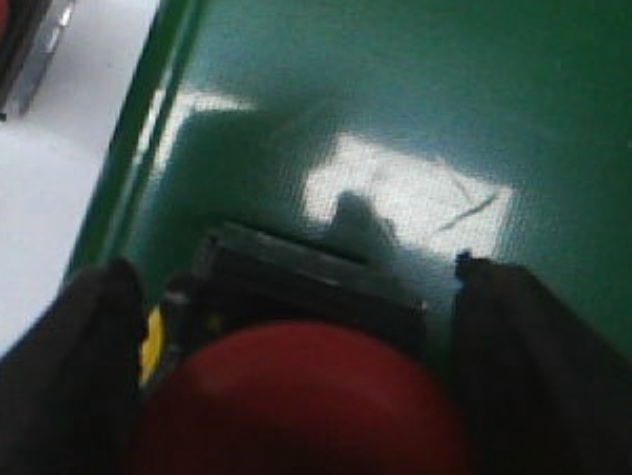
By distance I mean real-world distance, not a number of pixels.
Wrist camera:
straight-line distance the spot at (219, 188) to the spot at (320, 59): 31 millimeters
the spot at (320, 59) camera range: 193 millimeters
the spot at (129, 137) depth: 194 millimeters
the spot at (219, 188) vs the spot at (5, 97) closest: the spot at (219, 188)
the spot at (492, 326) distance from lens: 116 millimeters
depth reading for the spot at (22, 186): 259 millimeters
depth of the spot at (425, 354): 197 millimeters
